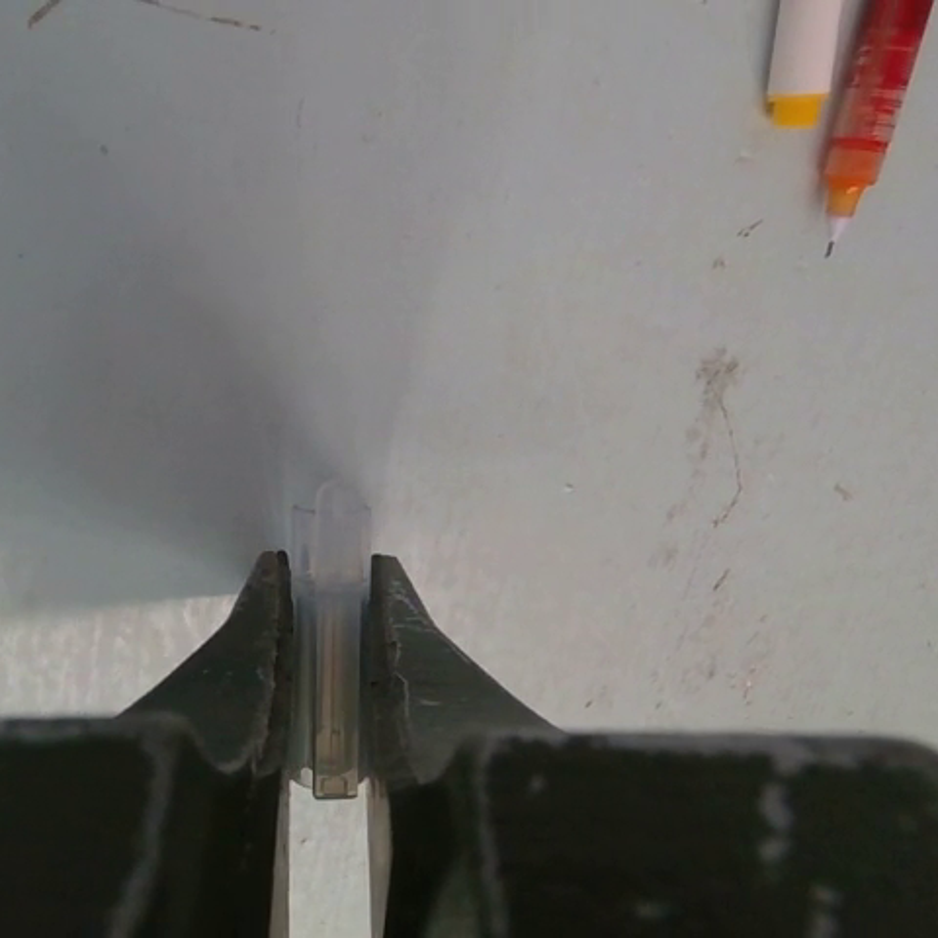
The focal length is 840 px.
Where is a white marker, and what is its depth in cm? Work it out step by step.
Location: (808, 88)
Opposite edges: (770, 59), (833, 66)
Apparent span = sqrt((833 - 770)^2 + (66 - 59)^2) = 63 px
True span ≈ 1.0 cm
Depth = focal length * true span / apparent span = 840 * 1.0 / 63 = 13.3 cm
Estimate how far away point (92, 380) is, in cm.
12.8
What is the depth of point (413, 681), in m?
0.089
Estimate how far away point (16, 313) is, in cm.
12.1
